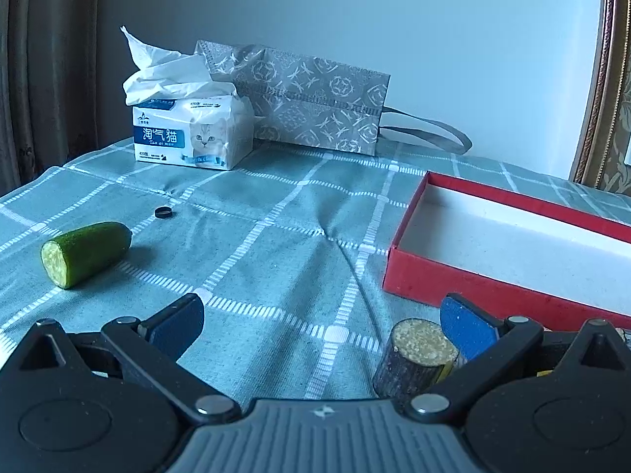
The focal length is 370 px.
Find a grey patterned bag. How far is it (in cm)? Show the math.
Location: (315, 102)
Edge pixels: (323, 147), (340, 63)
Apparent span = √((340 − 323)² + (147 − 63)²) = 86 px
Actual span ≈ 11.7 cm
Distance = focal length × actual span ÷ apparent span = 370 × 11.7 ÷ 86 = 50.3 cm
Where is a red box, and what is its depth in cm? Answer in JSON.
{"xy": [552, 263], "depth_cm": 28.8}
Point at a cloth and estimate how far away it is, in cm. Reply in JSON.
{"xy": [282, 241], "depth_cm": 28.3}
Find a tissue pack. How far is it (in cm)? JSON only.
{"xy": [194, 130], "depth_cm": 38.0}
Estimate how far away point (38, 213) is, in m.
0.27
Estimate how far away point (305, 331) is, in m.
0.20
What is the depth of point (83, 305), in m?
0.18
